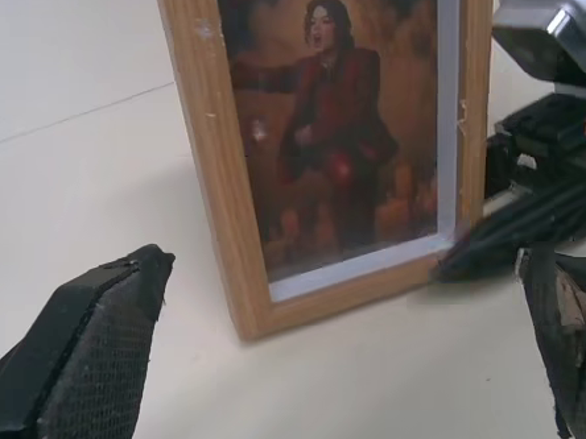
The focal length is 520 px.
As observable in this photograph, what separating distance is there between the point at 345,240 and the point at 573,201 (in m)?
0.094

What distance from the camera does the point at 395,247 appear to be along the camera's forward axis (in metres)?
0.223

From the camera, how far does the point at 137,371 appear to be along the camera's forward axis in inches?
3.53

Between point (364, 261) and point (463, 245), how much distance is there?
41mm

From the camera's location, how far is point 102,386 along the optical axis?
73 millimetres

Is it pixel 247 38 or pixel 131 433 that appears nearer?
pixel 131 433

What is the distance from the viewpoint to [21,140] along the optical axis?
311 millimetres

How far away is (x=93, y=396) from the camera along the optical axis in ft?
0.228

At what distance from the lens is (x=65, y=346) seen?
0.214ft

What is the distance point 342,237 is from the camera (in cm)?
21.3

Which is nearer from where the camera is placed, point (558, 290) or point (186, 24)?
point (558, 290)

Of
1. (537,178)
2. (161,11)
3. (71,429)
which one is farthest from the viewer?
(537,178)

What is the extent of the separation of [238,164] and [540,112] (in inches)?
5.51

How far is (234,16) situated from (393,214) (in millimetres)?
101

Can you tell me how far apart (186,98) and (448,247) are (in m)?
0.124

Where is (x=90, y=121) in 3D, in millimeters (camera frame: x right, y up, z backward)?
(-123, 60, -318)

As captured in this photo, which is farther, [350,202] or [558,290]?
[350,202]

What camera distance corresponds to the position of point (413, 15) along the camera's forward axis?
0.181m

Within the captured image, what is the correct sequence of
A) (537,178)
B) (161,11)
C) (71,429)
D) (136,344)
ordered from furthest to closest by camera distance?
1. (537,178)
2. (161,11)
3. (136,344)
4. (71,429)

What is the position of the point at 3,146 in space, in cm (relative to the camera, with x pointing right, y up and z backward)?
(-17.0, 4.3, -30.7)

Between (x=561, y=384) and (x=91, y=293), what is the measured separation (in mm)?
76

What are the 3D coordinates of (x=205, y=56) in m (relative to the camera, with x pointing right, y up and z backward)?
(-0.027, 0.050, -0.159)

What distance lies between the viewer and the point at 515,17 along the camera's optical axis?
0.656 feet
